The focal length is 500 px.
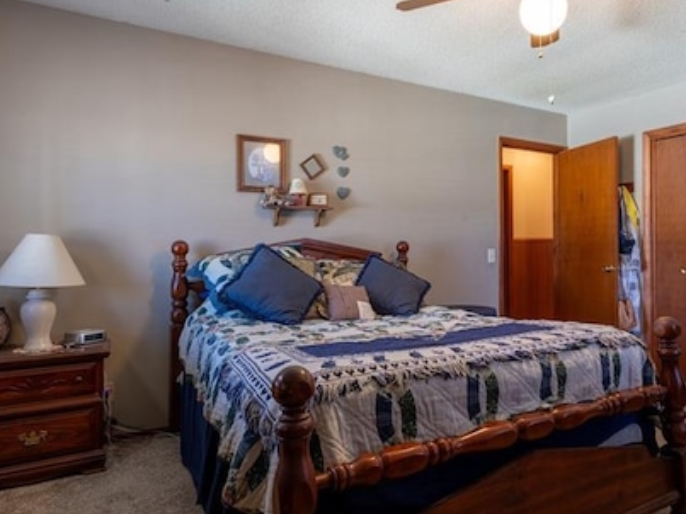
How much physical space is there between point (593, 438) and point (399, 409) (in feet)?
2.71

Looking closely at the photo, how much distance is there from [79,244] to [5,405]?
0.91 metres

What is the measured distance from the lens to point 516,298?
18.3 feet

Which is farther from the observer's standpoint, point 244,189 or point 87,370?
point 244,189

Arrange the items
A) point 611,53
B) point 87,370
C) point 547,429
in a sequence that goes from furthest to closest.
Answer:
point 611,53 → point 87,370 → point 547,429

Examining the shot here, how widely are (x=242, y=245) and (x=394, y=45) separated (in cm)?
165

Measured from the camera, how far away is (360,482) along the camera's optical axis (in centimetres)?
129

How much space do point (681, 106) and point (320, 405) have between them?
13.0 feet

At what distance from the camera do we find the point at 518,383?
156cm

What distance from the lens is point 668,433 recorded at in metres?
1.81

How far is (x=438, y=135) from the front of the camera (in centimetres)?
407

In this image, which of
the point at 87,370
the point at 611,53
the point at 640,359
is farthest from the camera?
the point at 611,53

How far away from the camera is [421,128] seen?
158 inches

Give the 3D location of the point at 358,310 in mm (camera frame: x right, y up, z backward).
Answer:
(103, -302, -2857)

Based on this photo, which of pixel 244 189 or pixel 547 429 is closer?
pixel 547 429

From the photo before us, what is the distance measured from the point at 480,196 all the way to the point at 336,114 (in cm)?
145

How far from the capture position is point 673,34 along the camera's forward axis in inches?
111

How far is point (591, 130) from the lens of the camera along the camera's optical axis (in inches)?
175

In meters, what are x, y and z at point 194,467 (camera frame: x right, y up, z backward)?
(-0.65, -0.96, -2.44)

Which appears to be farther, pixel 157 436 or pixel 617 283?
pixel 617 283

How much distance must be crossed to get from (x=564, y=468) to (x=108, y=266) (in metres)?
2.66

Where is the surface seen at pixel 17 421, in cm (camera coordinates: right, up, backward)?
(-145, -74, -256)

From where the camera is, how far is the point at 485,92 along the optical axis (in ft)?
13.4
